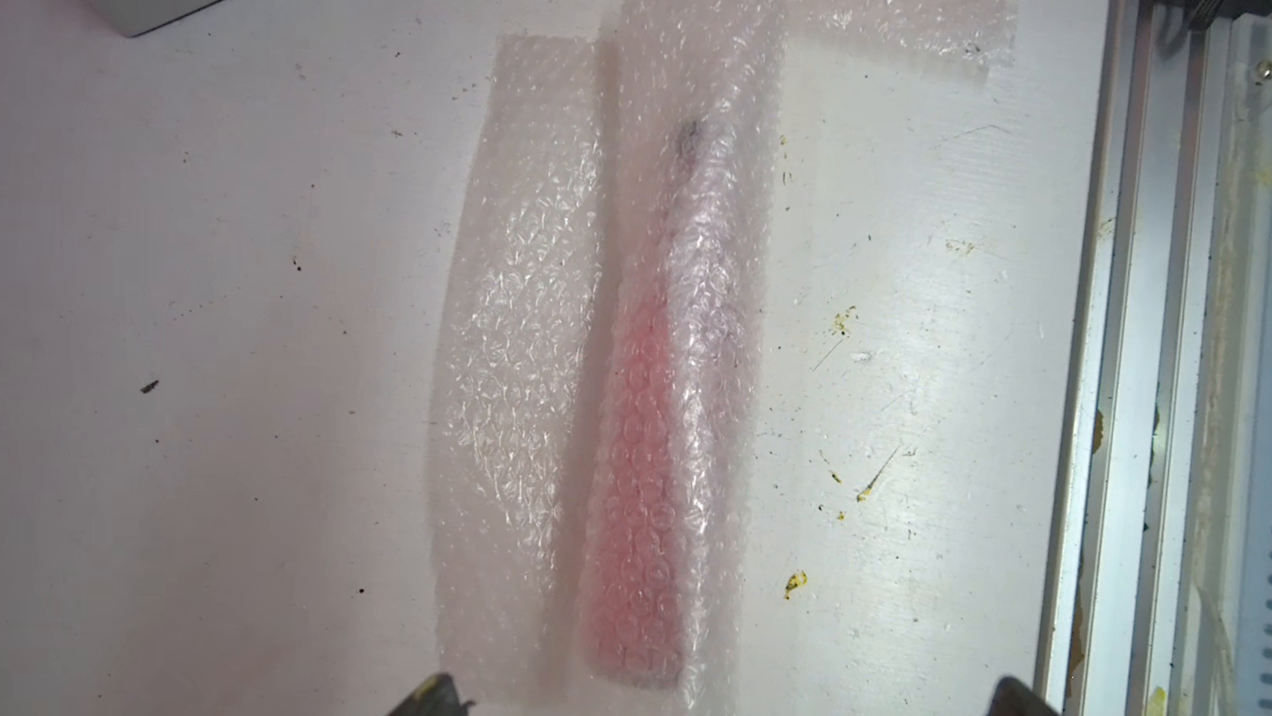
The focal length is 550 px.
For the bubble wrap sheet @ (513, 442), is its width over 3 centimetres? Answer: Yes.
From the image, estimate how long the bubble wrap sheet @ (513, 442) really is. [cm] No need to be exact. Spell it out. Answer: Thirty centimetres.
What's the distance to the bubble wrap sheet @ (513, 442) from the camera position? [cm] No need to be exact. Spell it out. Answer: Twenty-five centimetres.
